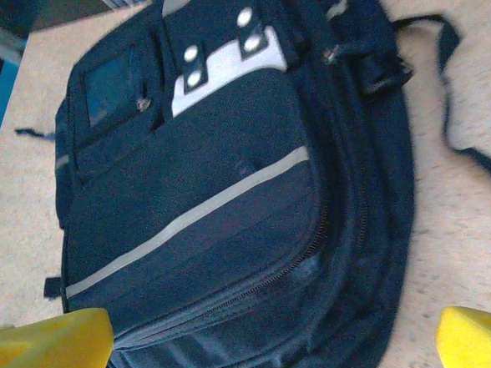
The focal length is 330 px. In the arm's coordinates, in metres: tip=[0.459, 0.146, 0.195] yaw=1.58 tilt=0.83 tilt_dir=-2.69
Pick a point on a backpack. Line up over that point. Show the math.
Backpack: at (225, 209)
Where the gripper would land: (351, 308)
Error right in the image ≈ -0.067 m
Error up in the image ≈ 0.061 m
Image right, in the arm's axes = (cos(yaw), sin(yaw)) = (cos(1.58), sin(1.58)) = (-0.009, 1.000)
Image up, in the arm's axes = (-sin(yaw), cos(yaw)) = (-1.000, -0.009)
Move = error right × image right + error up × image up = -0.067 × (-0.009, 1.000) + 0.061 × (-1.000, -0.009) = (-0.060, -0.068) m
New position = tip + move = (0.459, 0.146) + (-0.060, -0.068) = (0.399, 0.078) m
Length of the move = √((-0.060)² + (-0.068)²) = 0.091 m
Lined up before the move (within 0.02 m)? 0.091 ≥ 0.02, so no
